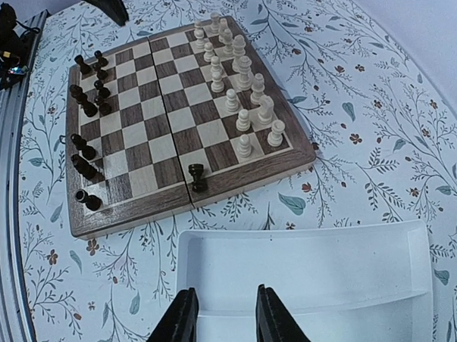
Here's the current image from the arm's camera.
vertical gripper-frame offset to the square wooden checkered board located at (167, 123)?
0.7 centimetres up
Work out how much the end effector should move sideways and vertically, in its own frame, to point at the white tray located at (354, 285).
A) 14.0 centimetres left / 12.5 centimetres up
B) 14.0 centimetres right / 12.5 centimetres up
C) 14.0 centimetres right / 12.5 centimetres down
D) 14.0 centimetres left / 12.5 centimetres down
C
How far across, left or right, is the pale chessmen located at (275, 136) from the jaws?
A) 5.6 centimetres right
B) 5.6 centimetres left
A
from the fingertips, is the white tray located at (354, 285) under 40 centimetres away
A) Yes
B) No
A
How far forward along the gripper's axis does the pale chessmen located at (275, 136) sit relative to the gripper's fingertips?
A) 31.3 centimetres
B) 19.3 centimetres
B
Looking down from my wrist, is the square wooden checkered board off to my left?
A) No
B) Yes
B
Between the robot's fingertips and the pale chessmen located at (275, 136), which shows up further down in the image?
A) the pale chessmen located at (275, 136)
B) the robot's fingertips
B
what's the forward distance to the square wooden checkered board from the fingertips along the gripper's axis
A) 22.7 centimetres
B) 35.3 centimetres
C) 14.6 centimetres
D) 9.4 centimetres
A
